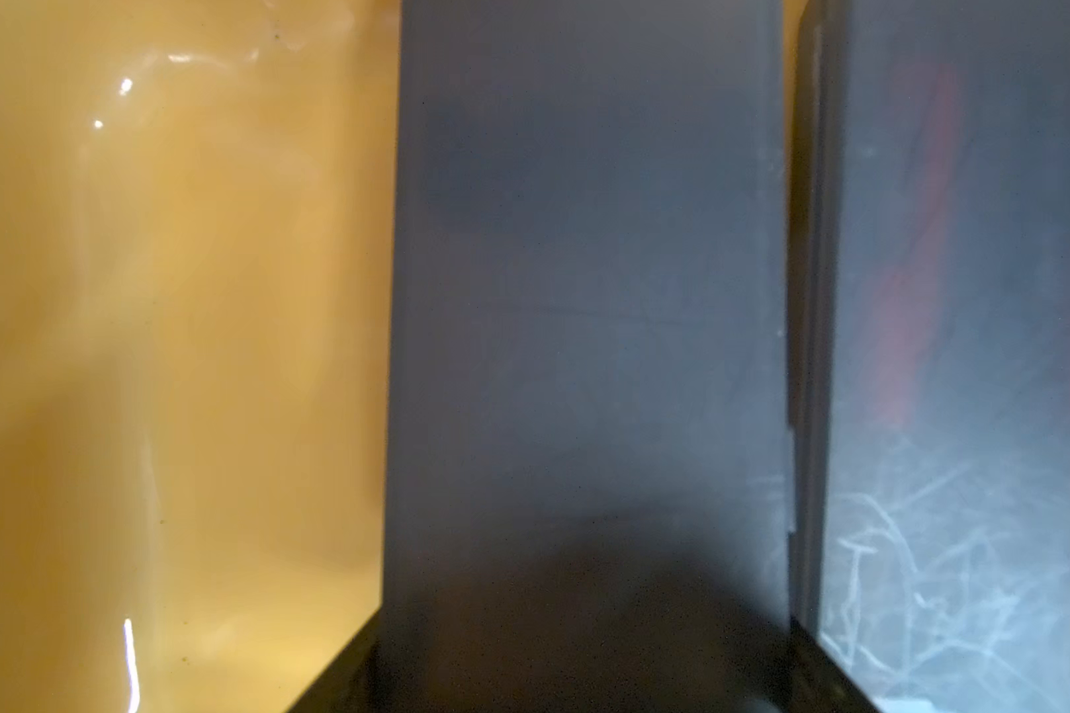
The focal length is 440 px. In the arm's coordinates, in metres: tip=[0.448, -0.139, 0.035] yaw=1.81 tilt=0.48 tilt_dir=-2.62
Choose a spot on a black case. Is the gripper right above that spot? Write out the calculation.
Black case: pixel (579, 301)
Where the gripper would land: (576, 590)
Offset right in the image ≈ 0.004 m
Offset up in the image ≈ 0.061 m
Image right, in the arm's axes = (cos(yaw), sin(yaw)) = (cos(1.81), sin(1.81)) = (-0.237, 0.972)
Image up, in the arm's axes = (-sin(yaw), cos(yaw)) = (-0.972, -0.237)
Move = offset right × image right + offset up × image up = 0.004 × (-0.237, 0.972) + 0.061 × (-0.972, -0.237) = (-0.060, -0.011) m
New position = tip + move = (0.448, -0.139) + (-0.060, -0.011) = (0.388, -0.150) m
Length of the move = √((-0.060)² + (-0.011)²) = 0.061 m
Lined up (within 0.02 m)? 0.061 ≥ 0.02, so no
